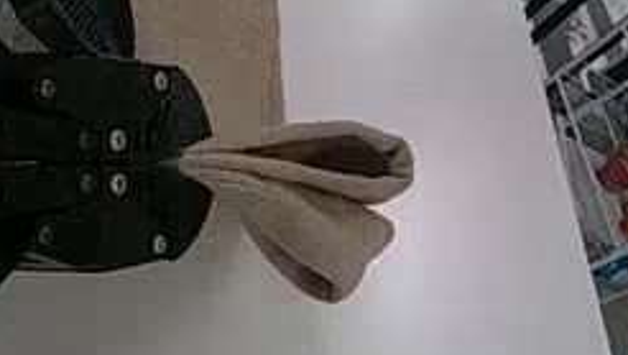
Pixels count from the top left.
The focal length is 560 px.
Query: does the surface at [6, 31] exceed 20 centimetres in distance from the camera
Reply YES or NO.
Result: YES
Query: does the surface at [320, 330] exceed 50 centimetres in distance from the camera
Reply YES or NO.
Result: NO
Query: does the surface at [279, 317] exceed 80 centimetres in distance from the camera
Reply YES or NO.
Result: NO
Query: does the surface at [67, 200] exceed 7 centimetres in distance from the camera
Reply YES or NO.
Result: YES
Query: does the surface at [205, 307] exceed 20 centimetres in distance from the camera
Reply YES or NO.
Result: YES
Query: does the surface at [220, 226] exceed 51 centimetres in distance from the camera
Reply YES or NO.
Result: NO
